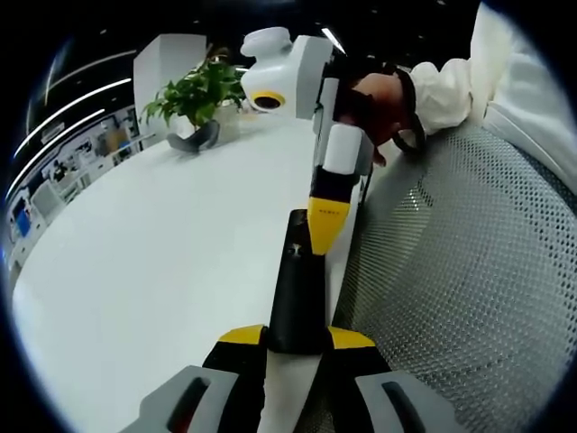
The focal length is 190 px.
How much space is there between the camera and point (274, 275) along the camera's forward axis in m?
0.161

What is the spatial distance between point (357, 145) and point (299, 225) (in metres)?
0.093

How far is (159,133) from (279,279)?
3075 mm

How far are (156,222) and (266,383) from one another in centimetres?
25.2

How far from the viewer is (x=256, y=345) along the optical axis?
3.10 inches

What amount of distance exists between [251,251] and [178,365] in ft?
0.417

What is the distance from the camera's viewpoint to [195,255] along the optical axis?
17.6 cm

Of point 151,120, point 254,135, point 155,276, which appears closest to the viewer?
point 155,276

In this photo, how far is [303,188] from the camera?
28.1 centimetres

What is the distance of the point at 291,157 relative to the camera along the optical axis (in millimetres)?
393

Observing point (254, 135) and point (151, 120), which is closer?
point (254, 135)

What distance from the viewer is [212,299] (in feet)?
0.457

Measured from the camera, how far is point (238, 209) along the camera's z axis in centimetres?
23.9

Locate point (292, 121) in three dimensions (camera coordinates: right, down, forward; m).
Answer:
(-0.028, -0.572, 0.870)

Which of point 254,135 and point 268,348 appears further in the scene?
point 254,135

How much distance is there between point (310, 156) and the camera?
40.0 cm

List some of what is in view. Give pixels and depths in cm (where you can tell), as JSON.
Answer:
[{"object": "grey mesh chair", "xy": [460, 271]}, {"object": "black remote control", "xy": [298, 289], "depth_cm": 13.1}, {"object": "potted green plant", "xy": [196, 95], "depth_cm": 40.9}]

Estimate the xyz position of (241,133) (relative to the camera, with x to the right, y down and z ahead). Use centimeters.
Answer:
(-22.5, -39.1, 66.0)
